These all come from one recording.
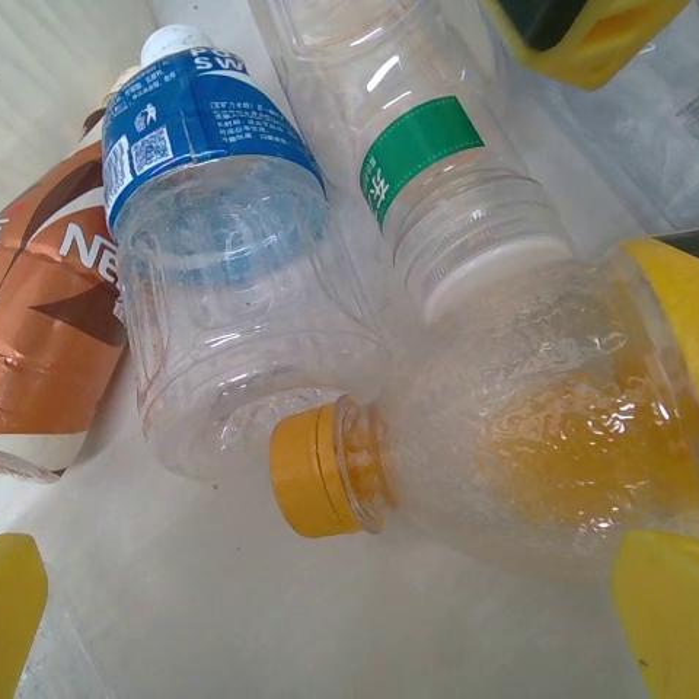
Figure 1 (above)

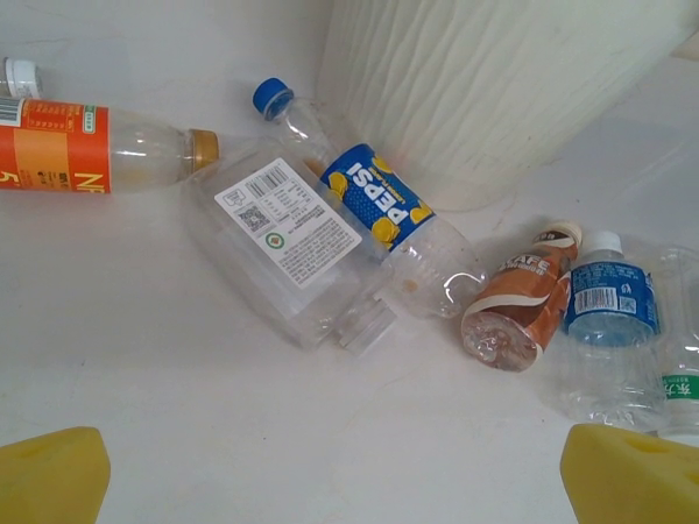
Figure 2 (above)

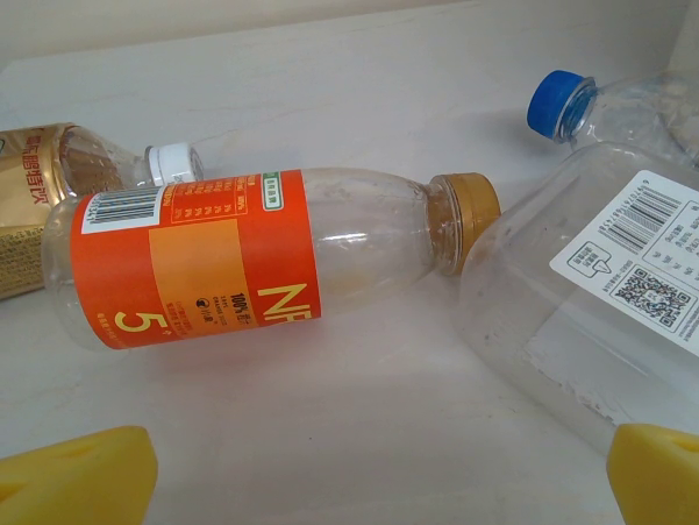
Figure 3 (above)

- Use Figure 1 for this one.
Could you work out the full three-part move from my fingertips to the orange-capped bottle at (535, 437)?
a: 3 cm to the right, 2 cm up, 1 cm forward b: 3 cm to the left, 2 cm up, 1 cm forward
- a
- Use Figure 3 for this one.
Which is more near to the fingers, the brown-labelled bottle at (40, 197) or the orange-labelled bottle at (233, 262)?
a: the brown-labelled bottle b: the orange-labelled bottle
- b
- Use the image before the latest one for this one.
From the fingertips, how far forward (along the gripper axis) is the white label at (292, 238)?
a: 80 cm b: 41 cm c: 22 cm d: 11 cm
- c
